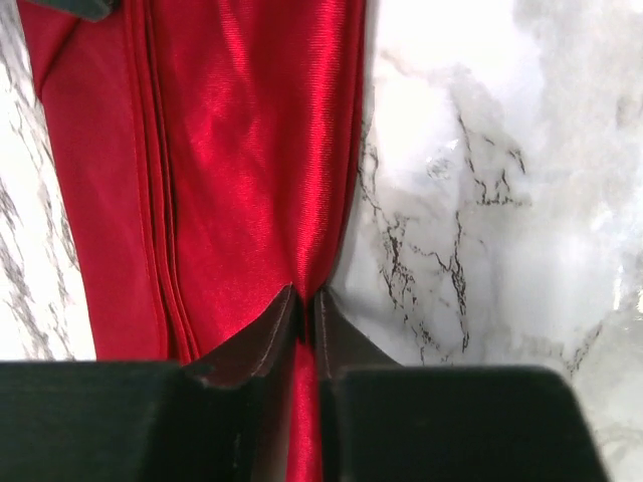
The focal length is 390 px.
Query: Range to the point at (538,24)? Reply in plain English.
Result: The point at (538,24) is at a depth of 9.6 centimetres.
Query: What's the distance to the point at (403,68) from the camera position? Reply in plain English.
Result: The distance from the camera to the point at (403,68) is 11.4 centimetres.
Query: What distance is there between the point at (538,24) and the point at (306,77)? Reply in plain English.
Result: The direct distance between the point at (538,24) and the point at (306,77) works out to 6.4 centimetres.
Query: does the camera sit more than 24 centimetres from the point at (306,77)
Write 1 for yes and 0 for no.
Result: 0
